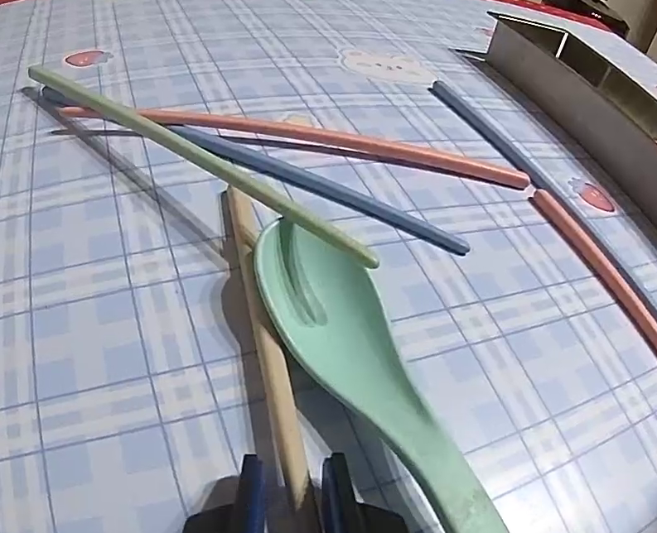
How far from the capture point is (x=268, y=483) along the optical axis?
0.406 ft

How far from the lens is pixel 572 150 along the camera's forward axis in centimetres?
29.7

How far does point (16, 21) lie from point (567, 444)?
0.449m

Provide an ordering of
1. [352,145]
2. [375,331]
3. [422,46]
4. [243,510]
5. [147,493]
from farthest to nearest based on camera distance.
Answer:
[422,46] > [352,145] > [375,331] > [147,493] > [243,510]

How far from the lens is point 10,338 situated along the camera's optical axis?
13.7 cm

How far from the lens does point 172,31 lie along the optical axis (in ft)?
1.025

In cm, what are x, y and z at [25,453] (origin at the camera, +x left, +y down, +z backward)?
(8.2, 4.8, -11.4)

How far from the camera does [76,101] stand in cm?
23.3

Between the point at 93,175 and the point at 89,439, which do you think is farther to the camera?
the point at 93,175

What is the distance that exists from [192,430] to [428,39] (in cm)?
36.0

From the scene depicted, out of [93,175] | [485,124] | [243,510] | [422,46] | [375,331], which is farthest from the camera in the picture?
[422,46]

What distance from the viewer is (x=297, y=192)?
208mm

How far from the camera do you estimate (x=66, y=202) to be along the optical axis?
0.183 metres

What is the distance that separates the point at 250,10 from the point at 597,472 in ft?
1.227

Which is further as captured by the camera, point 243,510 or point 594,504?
point 594,504

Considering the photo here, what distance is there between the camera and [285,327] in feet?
0.471

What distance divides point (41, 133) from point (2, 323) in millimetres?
115

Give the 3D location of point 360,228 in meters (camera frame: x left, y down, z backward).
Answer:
(-0.013, -0.015, -0.199)

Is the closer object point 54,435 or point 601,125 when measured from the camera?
point 54,435

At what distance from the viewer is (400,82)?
304mm

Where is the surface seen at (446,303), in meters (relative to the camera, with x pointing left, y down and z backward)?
(-0.042, 0.012, -0.180)

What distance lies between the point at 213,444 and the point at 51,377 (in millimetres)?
53

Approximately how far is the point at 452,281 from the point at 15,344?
0.504ft
